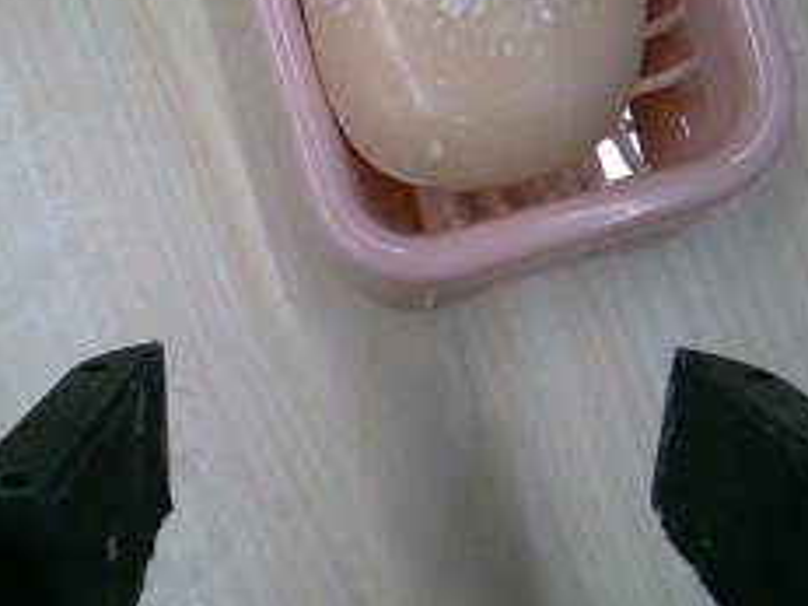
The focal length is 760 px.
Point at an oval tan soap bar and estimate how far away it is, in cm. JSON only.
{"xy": [477, 12], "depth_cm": 11.8}
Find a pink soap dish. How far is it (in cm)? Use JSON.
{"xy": [428, 243], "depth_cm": 12.8}
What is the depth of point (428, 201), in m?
0.133
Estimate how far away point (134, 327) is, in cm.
16.5
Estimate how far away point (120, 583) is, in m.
0.082
